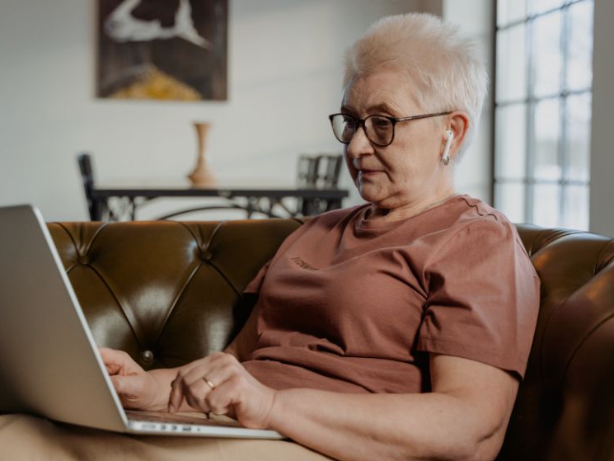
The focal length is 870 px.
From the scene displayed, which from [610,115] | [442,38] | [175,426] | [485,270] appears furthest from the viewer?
[610,115]

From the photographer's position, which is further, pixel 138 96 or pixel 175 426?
pixel 138 96

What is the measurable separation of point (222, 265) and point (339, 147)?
17.8 ft

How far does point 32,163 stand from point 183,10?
1.67m

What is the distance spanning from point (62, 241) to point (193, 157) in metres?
5.20

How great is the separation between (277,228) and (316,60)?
5313 mm

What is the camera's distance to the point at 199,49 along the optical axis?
6860mm

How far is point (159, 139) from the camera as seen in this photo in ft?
22.4

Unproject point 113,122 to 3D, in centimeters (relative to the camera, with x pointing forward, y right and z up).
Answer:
(677, -150, 84)

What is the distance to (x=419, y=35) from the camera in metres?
1.46

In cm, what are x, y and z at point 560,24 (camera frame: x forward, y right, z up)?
(503, 146, 119)

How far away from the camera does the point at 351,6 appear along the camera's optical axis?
6.99m

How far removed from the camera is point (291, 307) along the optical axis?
143cm

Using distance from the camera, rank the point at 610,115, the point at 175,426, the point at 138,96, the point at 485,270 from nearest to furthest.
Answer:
the point at 175,426 → the point at 485,270 → the point at 610,115 → the point at 138,96

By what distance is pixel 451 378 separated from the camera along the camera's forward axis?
1.16 m

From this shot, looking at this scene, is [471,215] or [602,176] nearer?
[471,215]

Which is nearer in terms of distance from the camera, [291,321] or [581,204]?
[291,321]

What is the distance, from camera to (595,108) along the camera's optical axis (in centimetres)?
410

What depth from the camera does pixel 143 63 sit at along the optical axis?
22.4ft

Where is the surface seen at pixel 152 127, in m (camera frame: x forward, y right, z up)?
(6.83, -1.21, 0.81)

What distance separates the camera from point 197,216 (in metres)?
7.02

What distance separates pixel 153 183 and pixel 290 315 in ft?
10.8

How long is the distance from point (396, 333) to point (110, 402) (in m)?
0.50
